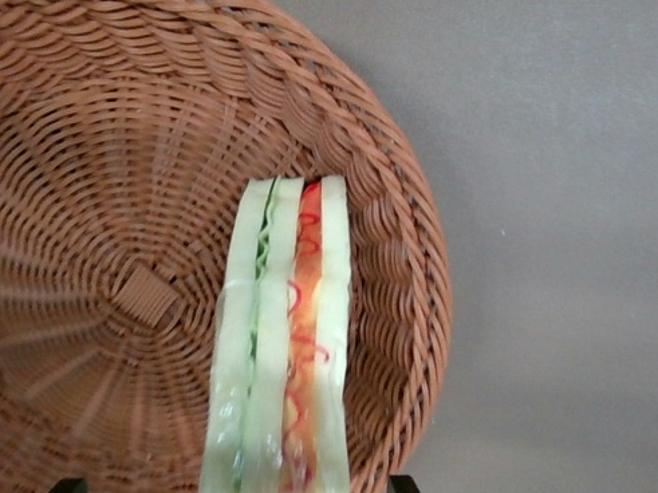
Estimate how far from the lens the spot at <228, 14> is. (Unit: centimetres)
20.1 cm
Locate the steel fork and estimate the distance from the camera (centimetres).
Steel fork not visible
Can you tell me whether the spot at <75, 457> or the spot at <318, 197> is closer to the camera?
The spot at <318, 197>
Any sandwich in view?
Yes
